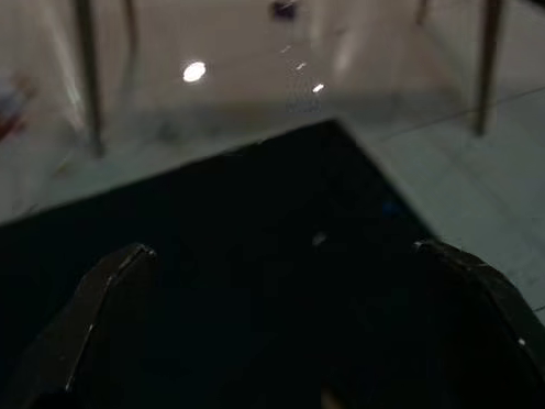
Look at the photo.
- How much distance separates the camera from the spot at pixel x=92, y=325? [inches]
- Around 2.8 inches
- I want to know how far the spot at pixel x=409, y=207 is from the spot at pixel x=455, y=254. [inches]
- Around 37.8 inches
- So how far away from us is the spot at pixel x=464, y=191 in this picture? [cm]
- Around 104.5 centimetres
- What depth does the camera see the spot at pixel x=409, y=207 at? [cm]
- Around 102.1 centimetres
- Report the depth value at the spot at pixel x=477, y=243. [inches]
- Around 37.8 inches
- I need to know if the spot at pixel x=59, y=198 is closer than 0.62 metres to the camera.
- No
